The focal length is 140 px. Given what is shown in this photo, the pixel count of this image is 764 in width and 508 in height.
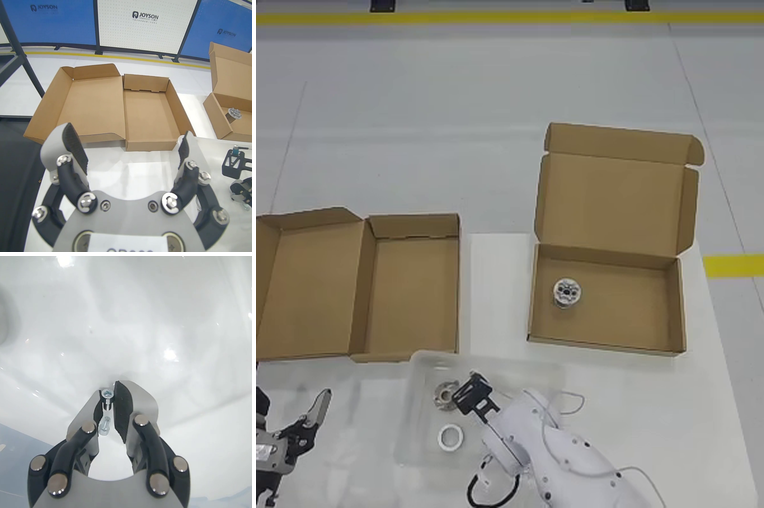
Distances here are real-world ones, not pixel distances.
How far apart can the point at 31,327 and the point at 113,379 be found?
0.229 ft

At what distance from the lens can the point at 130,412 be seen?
9.6 cm

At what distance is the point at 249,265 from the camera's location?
7.1cm

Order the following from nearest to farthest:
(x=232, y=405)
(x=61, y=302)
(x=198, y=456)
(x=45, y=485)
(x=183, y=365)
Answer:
(x=45, y=485)
(x=61, y=302)
(x=183, y=365)
(x=232, y=405)
(x=198, y=456)

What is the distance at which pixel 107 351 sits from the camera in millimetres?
101

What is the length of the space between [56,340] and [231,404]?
0.541ft

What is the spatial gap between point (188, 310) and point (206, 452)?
20.1cm

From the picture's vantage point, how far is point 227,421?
15.1cm

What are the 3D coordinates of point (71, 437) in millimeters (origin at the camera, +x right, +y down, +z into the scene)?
(-32, 34, 77)

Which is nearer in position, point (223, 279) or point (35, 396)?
point (223, 279)

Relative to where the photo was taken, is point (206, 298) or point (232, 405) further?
point (232, 405)

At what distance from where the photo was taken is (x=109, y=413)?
15.1 centimetres

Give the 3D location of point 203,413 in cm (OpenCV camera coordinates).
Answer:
(7.9, 3.3, 14.1)

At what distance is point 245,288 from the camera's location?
8.0 centimetres

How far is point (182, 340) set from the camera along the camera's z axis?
0.325 ft

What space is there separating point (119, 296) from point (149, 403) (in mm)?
73

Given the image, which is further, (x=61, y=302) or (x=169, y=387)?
(x=169, y=387)

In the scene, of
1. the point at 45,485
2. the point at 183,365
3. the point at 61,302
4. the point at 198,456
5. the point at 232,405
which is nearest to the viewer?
the point at 45,485

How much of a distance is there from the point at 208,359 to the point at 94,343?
0.088m

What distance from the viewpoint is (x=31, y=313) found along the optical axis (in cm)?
8.1

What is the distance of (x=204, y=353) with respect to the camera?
4.11 inches

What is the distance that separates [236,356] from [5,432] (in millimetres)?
257

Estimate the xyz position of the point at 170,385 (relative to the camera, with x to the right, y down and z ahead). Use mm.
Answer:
(38, 4, 120)
